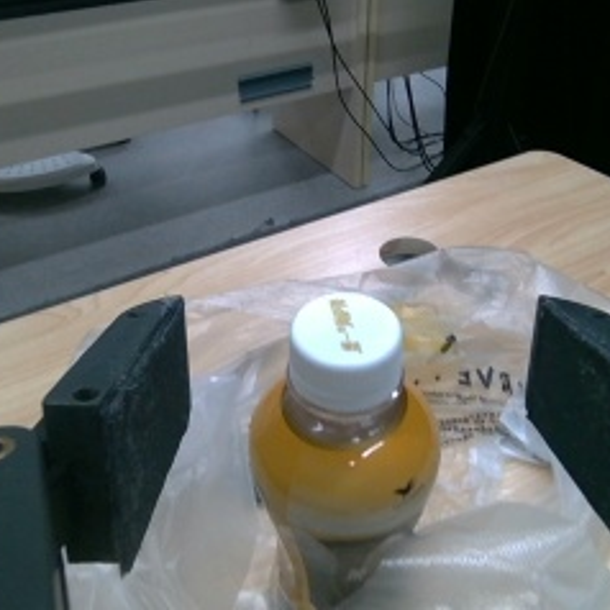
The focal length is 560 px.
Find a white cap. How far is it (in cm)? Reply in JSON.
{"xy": [347, 326], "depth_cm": 14.4}
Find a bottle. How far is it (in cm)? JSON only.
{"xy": [342, 424], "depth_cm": 14.7}
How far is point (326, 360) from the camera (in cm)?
13.6
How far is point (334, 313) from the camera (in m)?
0.15
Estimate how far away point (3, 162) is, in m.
1.25
